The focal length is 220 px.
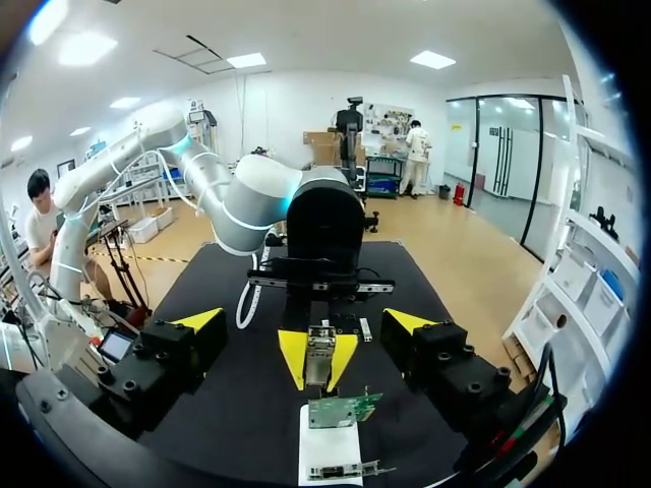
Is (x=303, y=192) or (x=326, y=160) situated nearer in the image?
(x=303, y=192)

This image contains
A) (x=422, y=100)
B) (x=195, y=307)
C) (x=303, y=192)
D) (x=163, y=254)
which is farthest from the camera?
(x=422, y=100)

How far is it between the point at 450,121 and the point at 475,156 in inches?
45.39

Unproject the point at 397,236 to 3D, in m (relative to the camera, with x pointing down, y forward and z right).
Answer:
(-0.010, 2.365, 0.988)

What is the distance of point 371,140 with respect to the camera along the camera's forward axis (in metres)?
3.724

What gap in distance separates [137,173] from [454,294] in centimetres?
561.3

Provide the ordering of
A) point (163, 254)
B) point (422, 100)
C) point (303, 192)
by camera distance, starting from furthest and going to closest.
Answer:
point (422, 100) → point (163, 254) → point (303, 192)

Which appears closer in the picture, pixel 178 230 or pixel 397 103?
pixel 178 230

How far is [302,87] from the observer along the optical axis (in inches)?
125.81

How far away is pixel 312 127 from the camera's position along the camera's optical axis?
3.533m

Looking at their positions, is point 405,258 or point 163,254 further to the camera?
point 163,254

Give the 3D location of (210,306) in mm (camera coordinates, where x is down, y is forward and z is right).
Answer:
(157, 430, -231)

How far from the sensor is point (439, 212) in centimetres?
305.5

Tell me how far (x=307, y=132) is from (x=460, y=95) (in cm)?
338.3

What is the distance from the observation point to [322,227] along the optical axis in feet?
0.599

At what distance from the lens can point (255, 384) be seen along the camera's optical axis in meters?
0.273

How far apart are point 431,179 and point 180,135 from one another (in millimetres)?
4849

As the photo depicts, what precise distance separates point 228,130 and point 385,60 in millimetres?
3169

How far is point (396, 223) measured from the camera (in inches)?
106.00

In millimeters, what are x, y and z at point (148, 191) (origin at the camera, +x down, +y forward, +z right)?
(-976, 3532, -3503)

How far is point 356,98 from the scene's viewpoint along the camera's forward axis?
6.589ft

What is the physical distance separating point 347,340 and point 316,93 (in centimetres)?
412.7

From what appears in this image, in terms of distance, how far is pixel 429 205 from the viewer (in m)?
3.350
